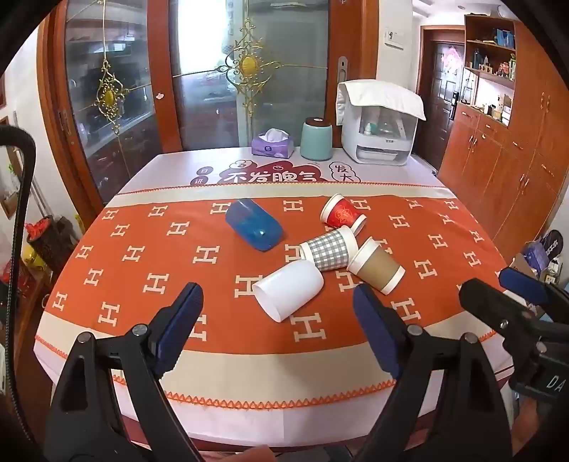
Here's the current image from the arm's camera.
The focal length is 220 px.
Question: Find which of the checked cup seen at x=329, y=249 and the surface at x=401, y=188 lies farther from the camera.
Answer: Between the checked cup seen at x=329, y=249 and the surface at x=401, y=188, the more distant from the lens is the surface at x=401, y=188.

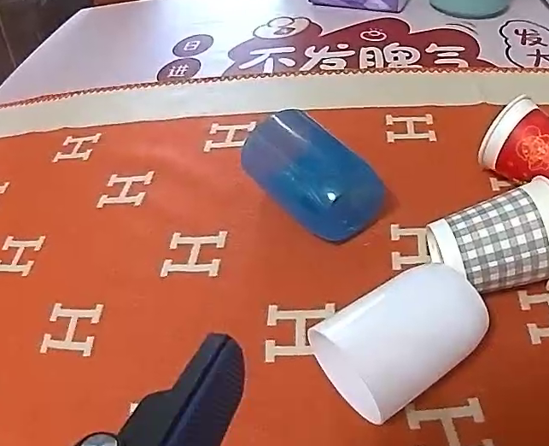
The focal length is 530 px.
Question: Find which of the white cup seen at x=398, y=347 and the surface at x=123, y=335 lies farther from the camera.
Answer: Between the white cup seen at x=398, y=347 and the surface at x=123, y=335, the more distant from the lens is the surface at x=123, y=335.

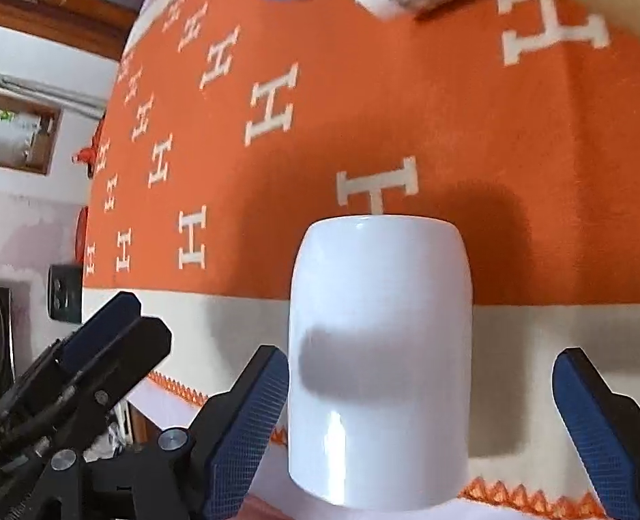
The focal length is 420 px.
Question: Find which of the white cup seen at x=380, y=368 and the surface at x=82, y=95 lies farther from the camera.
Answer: Between the white cup seen at x=380, y=368 and the surface at x=82, y=95, the more distant from the lens is the surface at x=82, y=95.

